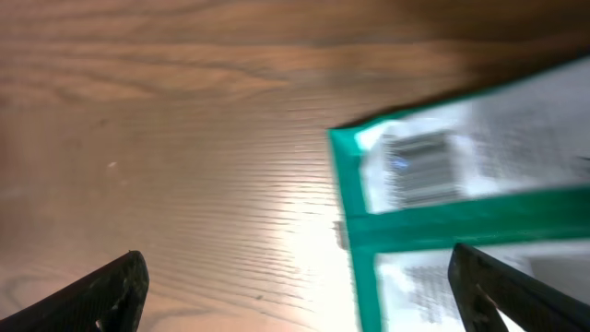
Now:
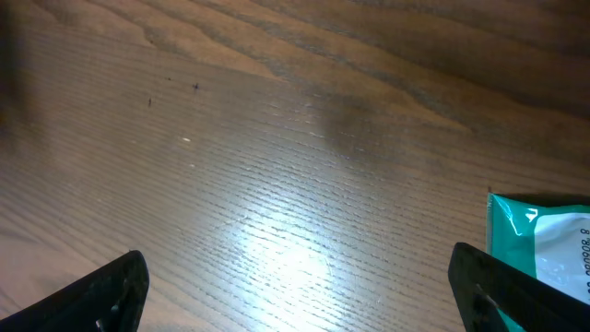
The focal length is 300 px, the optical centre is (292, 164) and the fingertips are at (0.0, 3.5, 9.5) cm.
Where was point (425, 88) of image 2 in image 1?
[246, 62]
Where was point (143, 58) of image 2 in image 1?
[61, 113]
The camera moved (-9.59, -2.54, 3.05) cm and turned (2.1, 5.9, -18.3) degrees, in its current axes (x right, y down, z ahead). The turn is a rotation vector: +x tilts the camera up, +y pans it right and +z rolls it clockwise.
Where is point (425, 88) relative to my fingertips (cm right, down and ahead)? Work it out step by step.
Match in image 1: (246, 62)
Lens distortion: small
With the camera's turn undone = (246, 62) rotated by (-2.1, -5.9, 18.3) degrees = (248, 58)
Parallax in x = 248 − 425 = -177 px
Pixels from centre = 248 − 292 = -44 px
Depth = (focal length × move right − pixels from centre × move ahead) / parallax = (300 × (-9.59) − (-44) × 3.05) / (-177) = (-2877 − (-134.2)) / (-177) = -2742.8 / (-177) = 15.5 cm
Right of the camera = (x − centre x) × depth / focal length = (425 − 292) × 15.5 / 300 = 6.9 cm
Down from the camera = (y − centre y) × depth / focal length = (88 − 164) × 15.5 / 300 = -3.9 cm
From the fingertips = (right, down, depth) − fingertips = (6.9, -3.9, 15.5) − (0.0, 3.5, 9.5) = (6.9, -7.4, 6.0) cm
Between the fingers? no
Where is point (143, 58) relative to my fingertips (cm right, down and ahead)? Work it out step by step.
Match in image 1: (61, 113)
Lens distortion: small
With the camera's turn undone = (61, 113) rotated by (-2.1, -5.9, 18.3) degrees = (40, 40)
Parallax in x = 40 − 143 = -103 px
Pixels from centre = 40 − 292 = -252 px
Depth = (focal length × move right − pixels from centre × move ahead) / parallax = (300 × (-9.59) − (-252) × 3.05) / (-103) = (-2877 − (-768.6)) / (-103) = -2108.4 / (-103) = 20.5 cm
Right of the camera = (x − centre x) × depth / focal length = (143 − 292) × 20.5 / 300 = -10.2 cm
Down from the camera = (y − centre y) × depth / focal length = (58 − 164) × 20.5 / 300 = -7.2 cm
From the fingertips = (right, down, depth) − fingertips = (-10.2, -7.2, 20.5) − (0.0, 3.5, 9.5) = (-10.2, -10.7, 11.0) cm
Between the fingers? no
